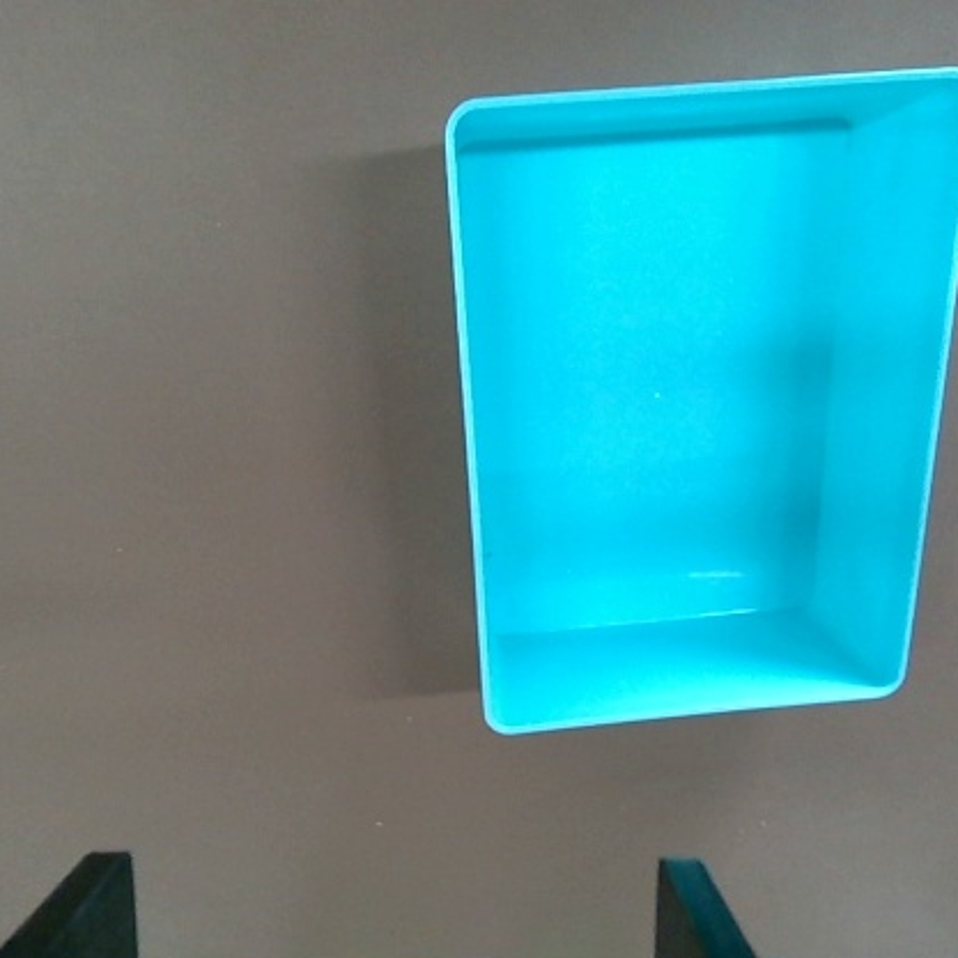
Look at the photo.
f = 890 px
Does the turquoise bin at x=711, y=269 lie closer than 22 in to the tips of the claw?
Yep
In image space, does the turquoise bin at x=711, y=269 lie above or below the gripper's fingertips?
Above
